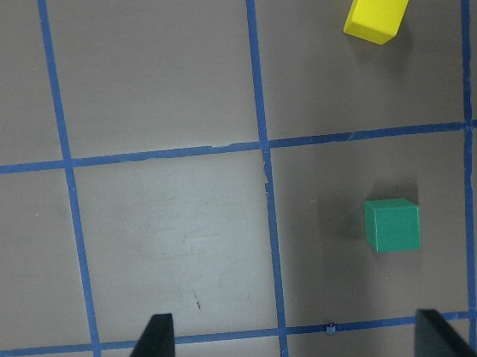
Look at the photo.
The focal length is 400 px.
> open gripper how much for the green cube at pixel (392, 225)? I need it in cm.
Close to 6 centimeters.
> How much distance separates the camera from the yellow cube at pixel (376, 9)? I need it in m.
0.40 meters.
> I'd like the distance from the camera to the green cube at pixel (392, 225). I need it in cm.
Around 43 centimeters.
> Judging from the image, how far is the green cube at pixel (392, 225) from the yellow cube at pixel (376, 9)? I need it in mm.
Approximately 227 millimeters.
